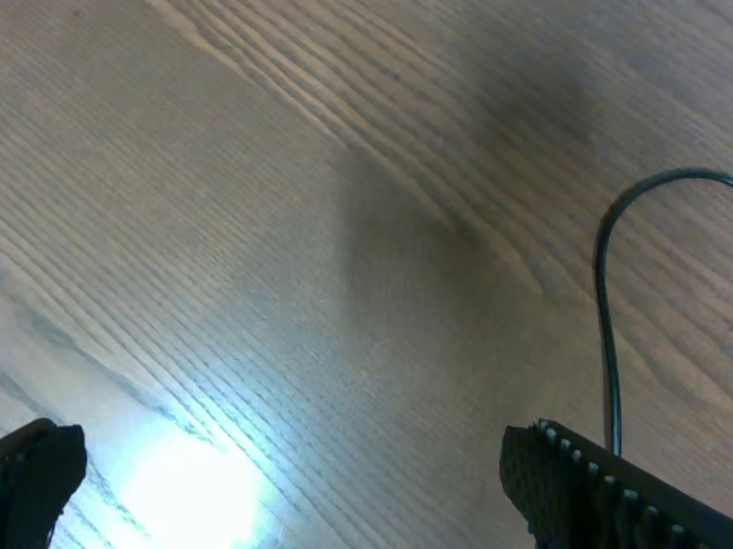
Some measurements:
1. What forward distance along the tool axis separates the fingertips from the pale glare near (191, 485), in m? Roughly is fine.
0.13 m
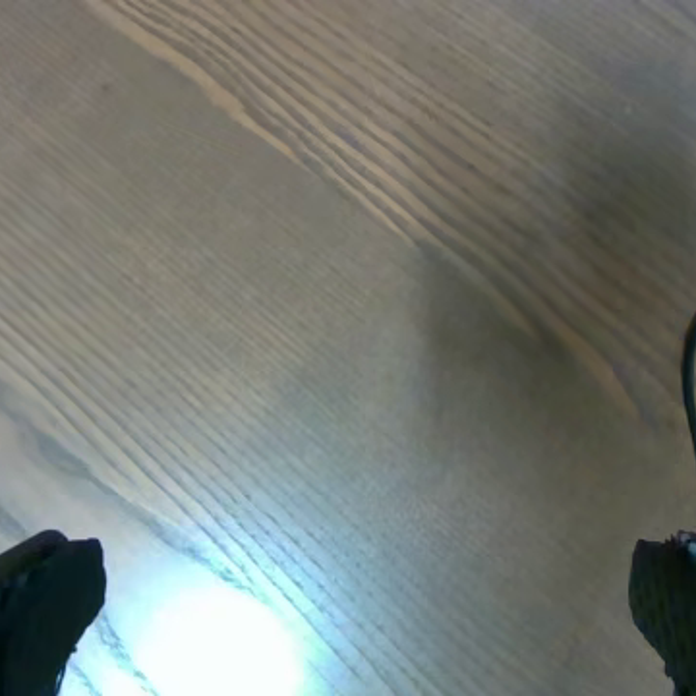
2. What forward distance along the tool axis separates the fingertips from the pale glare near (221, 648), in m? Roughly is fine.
0.13 m
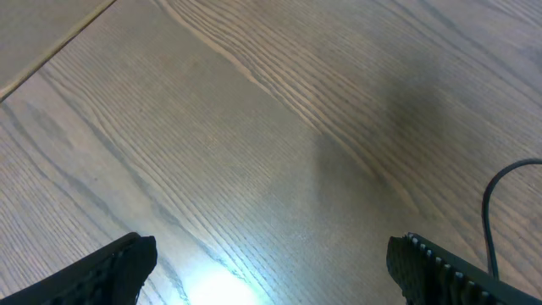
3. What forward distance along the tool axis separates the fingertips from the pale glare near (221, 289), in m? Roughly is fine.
0.13 m
